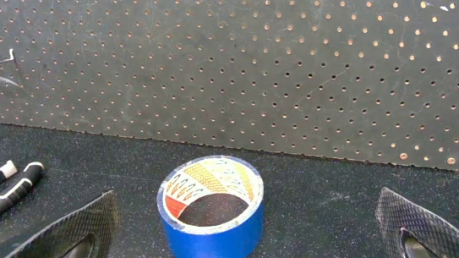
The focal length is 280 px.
### Would shoving the pegboard seen at 340,57 rightward bring it closer to the middle of the picture?
no

### Which way should the camera pan to push the pegboard seen at 340,57 out of the frame as quickly as possible: right or left?
left

